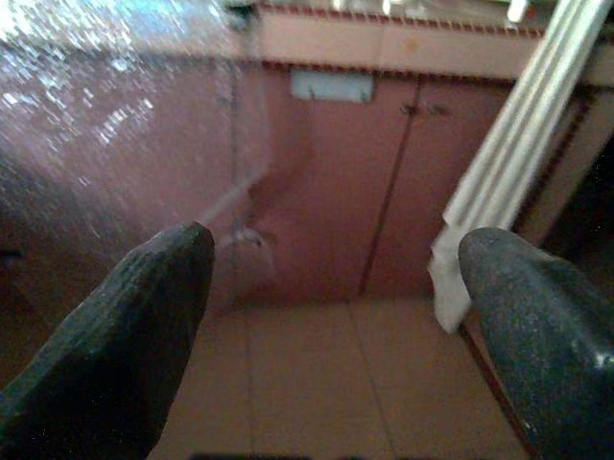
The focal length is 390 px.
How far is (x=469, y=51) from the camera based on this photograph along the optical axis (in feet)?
2.051

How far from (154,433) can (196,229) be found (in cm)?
4.5

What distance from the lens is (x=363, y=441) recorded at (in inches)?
32.30

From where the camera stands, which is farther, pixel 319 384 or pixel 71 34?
pixel 319 384

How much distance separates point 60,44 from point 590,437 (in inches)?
25.64

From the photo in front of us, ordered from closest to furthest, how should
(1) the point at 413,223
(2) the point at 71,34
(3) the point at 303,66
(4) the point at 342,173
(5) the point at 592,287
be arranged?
1. (5) the point at 592,287
2. (2) the point at 71,34
3. (3) the point at 303,66
4. (4) the point at 342,173
5. (1) the point at 413,223

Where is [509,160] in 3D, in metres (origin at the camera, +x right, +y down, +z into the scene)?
(0.385, -0.118, 0.722)

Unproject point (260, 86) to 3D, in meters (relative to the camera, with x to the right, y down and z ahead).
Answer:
(-0.069, -0.213, 0.603)

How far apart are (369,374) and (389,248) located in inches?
12.30

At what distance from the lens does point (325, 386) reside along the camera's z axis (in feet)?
2.972

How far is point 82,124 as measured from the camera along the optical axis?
573mm

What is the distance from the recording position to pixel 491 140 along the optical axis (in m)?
0.721

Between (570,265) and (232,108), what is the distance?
0.587m

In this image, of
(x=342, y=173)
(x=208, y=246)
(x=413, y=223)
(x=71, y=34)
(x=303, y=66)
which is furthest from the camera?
(x=413, y=223)

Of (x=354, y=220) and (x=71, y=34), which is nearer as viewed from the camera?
(x=71, y=34)

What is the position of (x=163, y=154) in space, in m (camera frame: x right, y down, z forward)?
(-0.224, -0.109, 0.615)

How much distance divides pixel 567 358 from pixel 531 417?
0.016 m

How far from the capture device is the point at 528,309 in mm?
71

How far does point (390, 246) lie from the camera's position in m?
0.980

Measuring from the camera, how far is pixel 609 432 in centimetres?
5.6

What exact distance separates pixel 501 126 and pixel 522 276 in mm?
725

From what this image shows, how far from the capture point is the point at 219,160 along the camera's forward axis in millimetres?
652

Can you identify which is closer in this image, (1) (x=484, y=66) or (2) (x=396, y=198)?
(1) (x=484, y=66)
